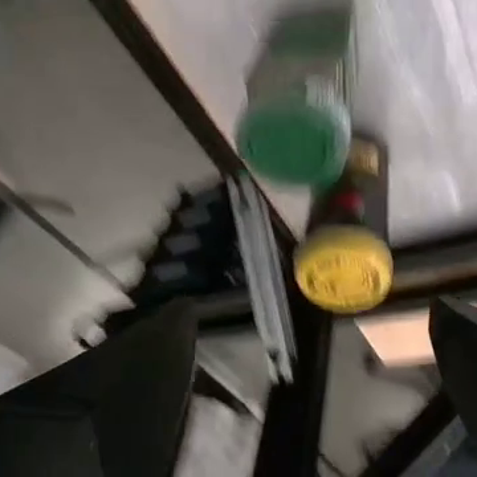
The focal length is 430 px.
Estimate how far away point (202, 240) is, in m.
0.505
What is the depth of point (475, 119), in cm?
26.2
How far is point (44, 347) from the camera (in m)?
2.716
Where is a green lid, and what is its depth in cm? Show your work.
Pixel: (290, 134)
Edge pixels: (237, 137), (347, 146)
Apparent size = sqrt((347 - 237)^2 + (146 - 137)^2) = 110 px
Physical size ≈ 4.4 cm
Distance = focal length * physical size / apparent size = 430 * 4.4 / 110 = 17.2 cm
